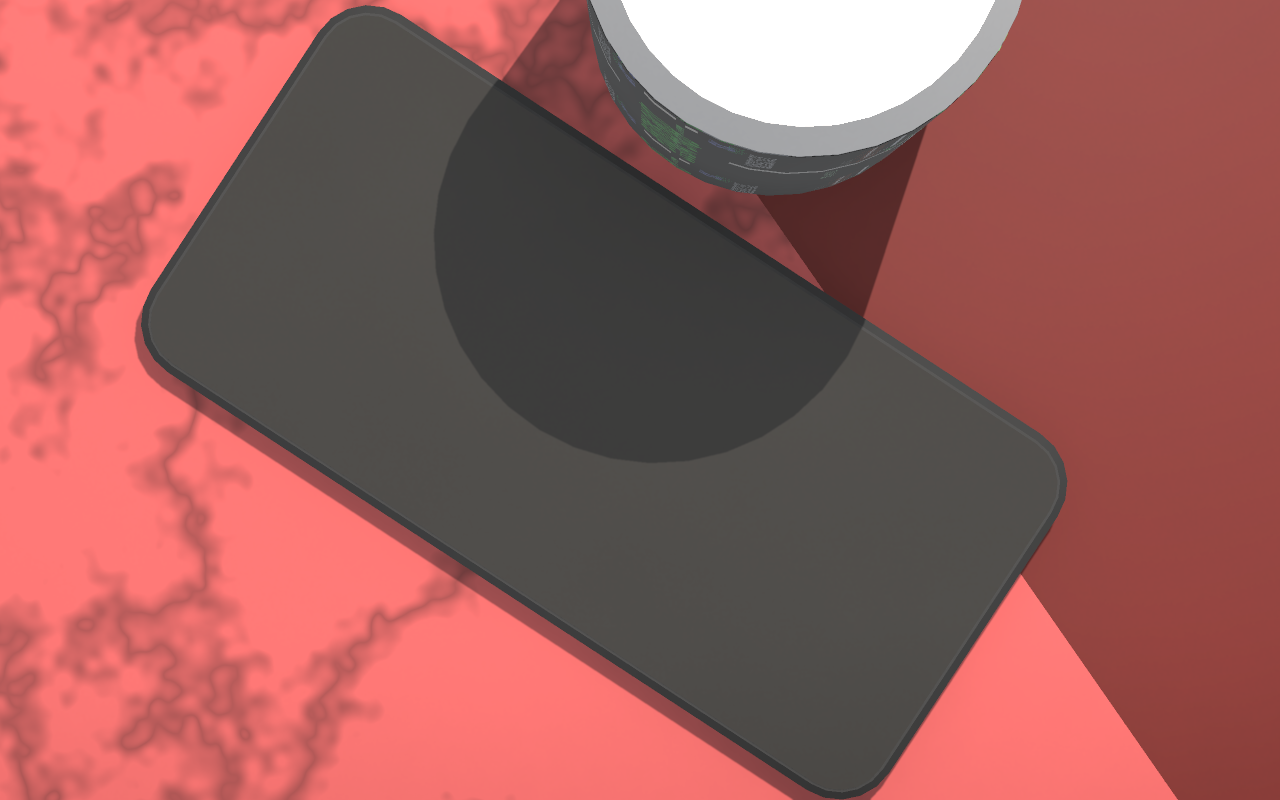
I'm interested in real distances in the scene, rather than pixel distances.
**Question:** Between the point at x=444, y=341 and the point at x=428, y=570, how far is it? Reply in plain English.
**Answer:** That's roughly 0.043 m.

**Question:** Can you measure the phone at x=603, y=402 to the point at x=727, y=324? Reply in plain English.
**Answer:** Around 0.026 m, point to point.

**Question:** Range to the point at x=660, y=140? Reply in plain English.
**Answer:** Around 0.537 m.

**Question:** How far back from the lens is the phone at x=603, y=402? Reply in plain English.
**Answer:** Its depth is about 0.573 m.

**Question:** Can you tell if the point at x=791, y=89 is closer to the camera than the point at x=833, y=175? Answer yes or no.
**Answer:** Yes.

